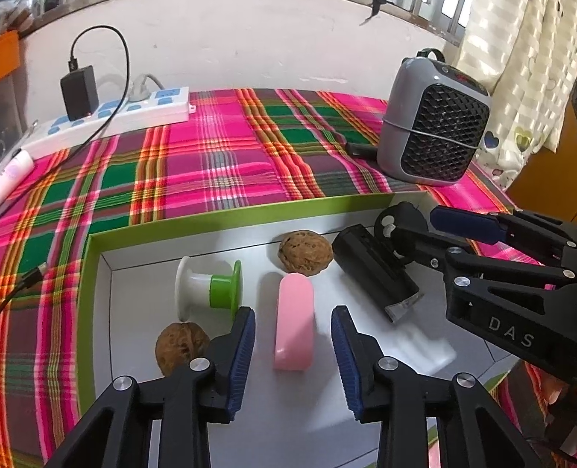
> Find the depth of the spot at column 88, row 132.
Around 234 millimetres.
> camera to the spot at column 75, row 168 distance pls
Around 207 millimetres.
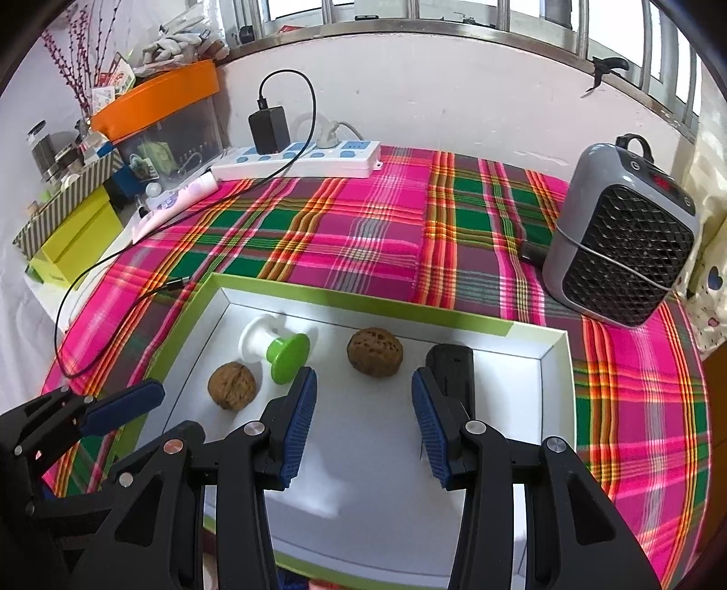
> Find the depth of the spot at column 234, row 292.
Around 190 millimetres.
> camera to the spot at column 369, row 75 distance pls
Around 338 millimetres.
